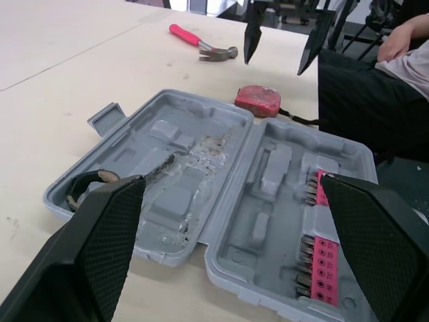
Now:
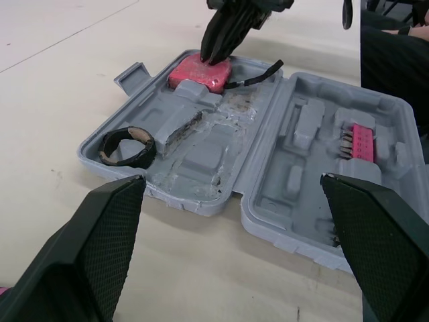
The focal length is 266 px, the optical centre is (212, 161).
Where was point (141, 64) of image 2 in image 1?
[117, 104]
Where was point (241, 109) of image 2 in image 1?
[212, 153]
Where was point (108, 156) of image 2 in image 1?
[75, 201]
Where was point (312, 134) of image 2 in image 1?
[278, 181]
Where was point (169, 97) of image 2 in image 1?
[143, 137]
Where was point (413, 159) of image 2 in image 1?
hidden
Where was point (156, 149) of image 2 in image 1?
hidden
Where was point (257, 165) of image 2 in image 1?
[224, 212]
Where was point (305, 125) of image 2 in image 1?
[273, 170]
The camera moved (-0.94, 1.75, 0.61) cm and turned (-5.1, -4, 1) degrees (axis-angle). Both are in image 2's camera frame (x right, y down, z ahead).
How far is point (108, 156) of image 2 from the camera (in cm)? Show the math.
Match in image 1: (75, 201)
Lens distortion: small
Without the rotation = (75, 201) rotated by (5.1, 4, -1) degrees = (99, 178)
Parallax in y = 178 − 156 = 22 px
Pixels from centre = 178 − 161 = 17 px
Depth = (focal length × move down − pixels from centre × move ahead) / parallax = (266 × 1.75 − 17 × 0.61) / 22 = (465.5 − 10.37) / 22 = 455.13 / 22 = 20.7 cm
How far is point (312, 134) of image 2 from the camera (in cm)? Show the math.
Match in image 1: (278, 181)
Lens distortion: small
Without the rotation = (278, 181) rotated by (5.1, 4, -1) degrees = (298, 156)
Parallax in y = 156 − 134 = 22 px
Pixels from centre = 156 − 161 = -5 px
Depth = (focal length × move down − pixels from centre × move ahead) / parallax = (266 × 1.75 − (-5) × 0.61) / 22 = (465.5 − (-3.05)) / 22 = 468.55 / 22 = 21.3 cm
